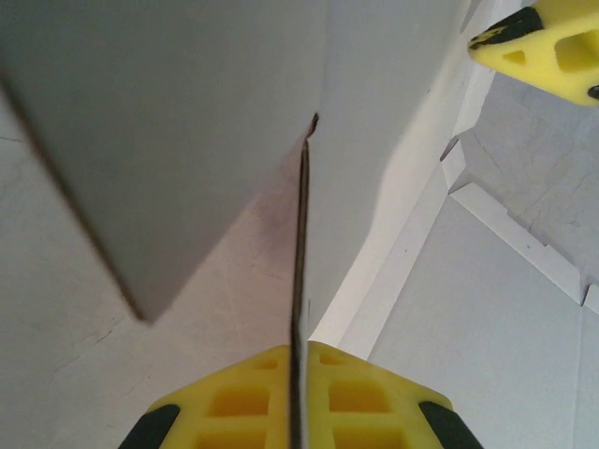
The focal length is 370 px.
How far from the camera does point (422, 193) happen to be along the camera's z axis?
0.861 ft

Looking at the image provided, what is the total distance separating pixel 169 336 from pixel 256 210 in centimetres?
8.4

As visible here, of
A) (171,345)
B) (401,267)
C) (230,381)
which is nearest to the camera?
(230,381)

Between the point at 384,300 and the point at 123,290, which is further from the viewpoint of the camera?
the point at 384,300

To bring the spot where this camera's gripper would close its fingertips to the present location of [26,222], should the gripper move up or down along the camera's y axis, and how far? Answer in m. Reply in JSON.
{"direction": "up", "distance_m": 0.037}

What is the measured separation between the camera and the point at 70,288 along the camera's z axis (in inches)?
6.87

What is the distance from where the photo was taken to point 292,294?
208 millimetres

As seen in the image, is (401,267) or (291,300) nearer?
(291,300)

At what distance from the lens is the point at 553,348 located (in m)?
0.25

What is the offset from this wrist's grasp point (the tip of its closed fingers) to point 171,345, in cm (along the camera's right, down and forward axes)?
(-6.1, 2.4, 8.6)

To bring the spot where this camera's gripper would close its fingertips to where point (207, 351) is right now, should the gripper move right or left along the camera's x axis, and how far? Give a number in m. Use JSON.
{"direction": "left", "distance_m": 0.044}

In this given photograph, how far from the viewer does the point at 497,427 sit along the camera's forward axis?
0.703 feet

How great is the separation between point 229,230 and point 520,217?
0.741 ft

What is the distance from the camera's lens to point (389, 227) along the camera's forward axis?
238 millimetres

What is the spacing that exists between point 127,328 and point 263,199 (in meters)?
0.10

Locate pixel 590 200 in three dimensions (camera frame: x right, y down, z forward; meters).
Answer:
(0.259, -0.022, 0.318)

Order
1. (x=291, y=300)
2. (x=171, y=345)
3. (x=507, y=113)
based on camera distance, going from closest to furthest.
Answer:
(x=171, y=345) < (x=291, y=300) < (x=507, y=113)

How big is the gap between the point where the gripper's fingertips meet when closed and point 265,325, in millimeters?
106

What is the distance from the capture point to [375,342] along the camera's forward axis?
0.21 m

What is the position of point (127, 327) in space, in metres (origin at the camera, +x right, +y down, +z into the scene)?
(-0.080, 0.049, 0.176)

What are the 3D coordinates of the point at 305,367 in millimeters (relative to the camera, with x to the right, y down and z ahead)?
(2, 29, 76)

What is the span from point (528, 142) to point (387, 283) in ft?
0.68

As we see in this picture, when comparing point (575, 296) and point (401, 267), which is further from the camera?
point (575, 296)

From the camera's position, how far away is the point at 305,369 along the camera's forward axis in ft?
0.25

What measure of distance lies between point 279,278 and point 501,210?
0.19 metres

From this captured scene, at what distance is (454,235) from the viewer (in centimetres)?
25.8

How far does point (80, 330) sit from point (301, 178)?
148 millimetres
